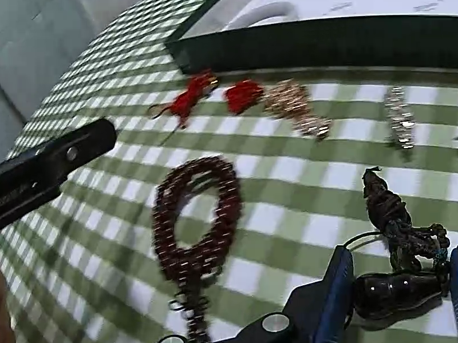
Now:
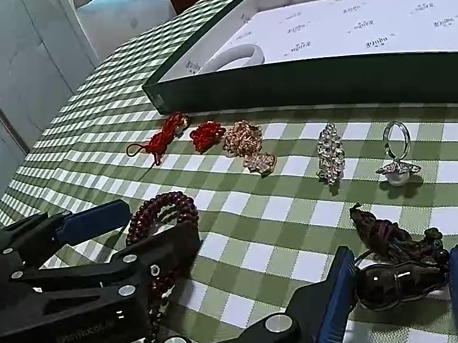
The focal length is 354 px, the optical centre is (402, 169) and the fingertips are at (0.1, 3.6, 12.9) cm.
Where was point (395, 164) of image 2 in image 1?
out of view
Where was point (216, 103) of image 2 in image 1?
[249, 61]
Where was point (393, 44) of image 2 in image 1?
[444, 9]
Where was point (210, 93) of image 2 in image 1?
[243, 50]
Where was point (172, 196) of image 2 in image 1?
[209, 162]
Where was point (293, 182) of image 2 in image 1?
[355, 146]
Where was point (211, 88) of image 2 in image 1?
[244, 45]
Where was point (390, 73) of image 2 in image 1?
[451, 37]
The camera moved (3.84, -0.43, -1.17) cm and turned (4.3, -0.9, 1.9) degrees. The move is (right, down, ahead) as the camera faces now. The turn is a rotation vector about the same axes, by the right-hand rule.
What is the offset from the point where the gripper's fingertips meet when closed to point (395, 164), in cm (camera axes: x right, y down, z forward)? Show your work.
Match in image 1: out of view, so can't triangulate
Depth ≈ 16.8 cm
Right of the camera = (x - centre x) · depth / focal length = (395 - 402) · 16.8 / 354 = -0.3 cm
Down from the camera = (y - centre y) · depth / focal length = (164 - 169) · 16.8 / 354 = -0.2 cm
Offset = (right, down, depth) - fingertips = (-0.3, -0.2, 16.8) - (0.1, 3.6, 12.9) = (-0.4, -3.8, 3.9) cm
Between the fingers? no
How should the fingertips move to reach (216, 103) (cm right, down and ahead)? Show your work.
Match in image 1: (249, 61)
Lens distortion: too large to triangulate
Depth ≈ 24.2 cm
Right of the camera ≈ -14.3 cm
Down from the camera ≈ -5.1 cm
Offset = (right, down, depth) - fingertips = (-14.3, -5.1, 24.2) - (0.1, 3.6, 12.9) = (-14.4, -8.7, 11.3) cm
Between the fingers? no
